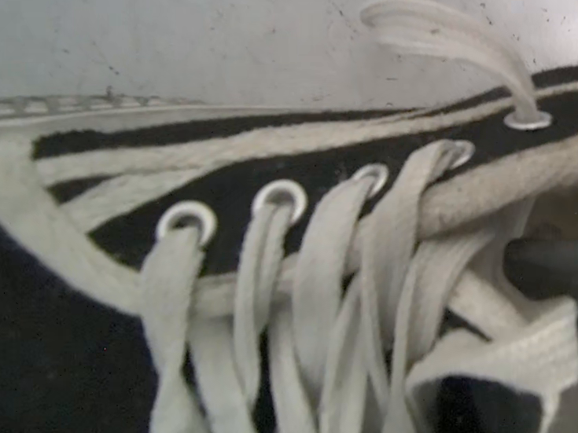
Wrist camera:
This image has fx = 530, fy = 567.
### What's the depth of the surface at (334, 74) in this frame in centimetres?
15.5 centimeters.

### How far away does the surface at (156, 30) sit from the point where this was shot in centimetres?
13.8 centimeters.

### need distance the surface at (334, 74) to the surface at (9, 81)
In centimetres, please.
6.9 centimeters.

### For the surface at (9, 81) and the surface at (141, 376), which is farther from the camera?
The surface at (9, 81).

### So how far away from us is the surface at (482, 225) in this picture in centimetres?
7.9 centimeters.

### Could you tell me how far apart the surface at (513, 108) and the surface at (281, 212) really are in centimetres?
4.9 centimeters.

